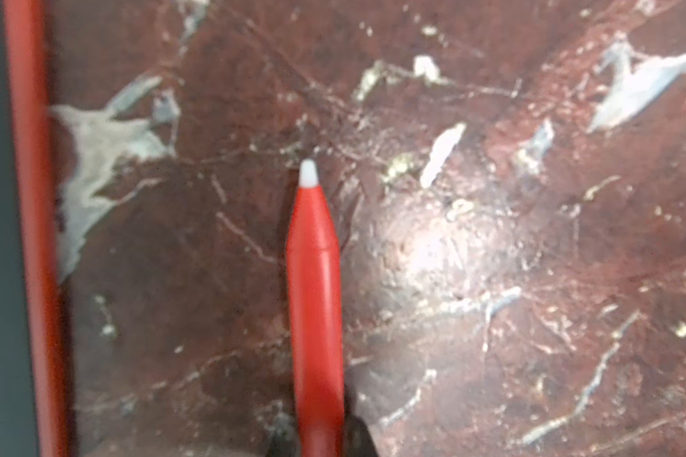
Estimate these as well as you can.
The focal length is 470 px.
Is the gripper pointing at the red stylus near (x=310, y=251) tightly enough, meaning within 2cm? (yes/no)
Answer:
No
